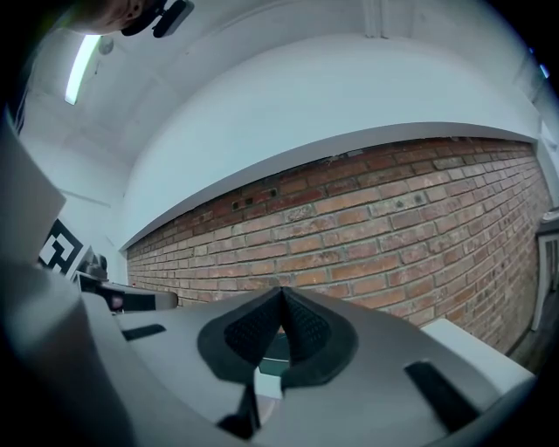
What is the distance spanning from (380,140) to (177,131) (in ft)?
4.74

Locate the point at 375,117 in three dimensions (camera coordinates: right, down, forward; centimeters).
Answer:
(31.1, -35.5, 31.1)

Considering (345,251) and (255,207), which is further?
(255,207)

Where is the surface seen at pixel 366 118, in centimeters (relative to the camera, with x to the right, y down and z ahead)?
(28.1, -35.0, 32.1)

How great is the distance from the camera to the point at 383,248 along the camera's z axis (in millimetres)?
371

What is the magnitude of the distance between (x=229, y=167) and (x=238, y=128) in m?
0.21

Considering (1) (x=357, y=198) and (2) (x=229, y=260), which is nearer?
(1) (x=357, y=198)

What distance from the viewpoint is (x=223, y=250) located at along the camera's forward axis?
1.928 feet

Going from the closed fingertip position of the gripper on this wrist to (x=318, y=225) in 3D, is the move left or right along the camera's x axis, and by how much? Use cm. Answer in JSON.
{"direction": "right", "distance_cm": 14.0}

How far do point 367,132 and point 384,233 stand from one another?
13.32 inches

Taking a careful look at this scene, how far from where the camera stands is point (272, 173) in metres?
0.51

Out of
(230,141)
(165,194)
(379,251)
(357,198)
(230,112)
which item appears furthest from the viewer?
(165,194)

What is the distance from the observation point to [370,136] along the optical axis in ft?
1.14

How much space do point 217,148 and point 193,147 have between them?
0.27 meters

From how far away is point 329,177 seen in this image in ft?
1.57

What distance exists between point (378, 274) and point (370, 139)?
46.0 cm

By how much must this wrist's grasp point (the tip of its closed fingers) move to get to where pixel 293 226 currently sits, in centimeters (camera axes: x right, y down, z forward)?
(5.5, -4.5, 38.6)

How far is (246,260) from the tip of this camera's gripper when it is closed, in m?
0.46

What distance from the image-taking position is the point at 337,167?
474 mm

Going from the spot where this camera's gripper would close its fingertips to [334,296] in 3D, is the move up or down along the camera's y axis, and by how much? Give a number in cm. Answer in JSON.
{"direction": "down", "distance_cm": 18.9}

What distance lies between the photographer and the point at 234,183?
52.5cm

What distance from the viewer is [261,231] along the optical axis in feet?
1.75

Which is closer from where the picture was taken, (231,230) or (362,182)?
(362,182)

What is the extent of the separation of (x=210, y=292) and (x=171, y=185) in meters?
0.65

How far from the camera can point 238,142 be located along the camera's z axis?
484 millimetres

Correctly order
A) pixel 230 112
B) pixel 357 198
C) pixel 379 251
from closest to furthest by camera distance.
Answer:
pixel 379 251 → pixel 357 198 → pixel 230 112

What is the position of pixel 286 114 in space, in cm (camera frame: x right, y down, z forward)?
(1.9, -42.8, 43.0)
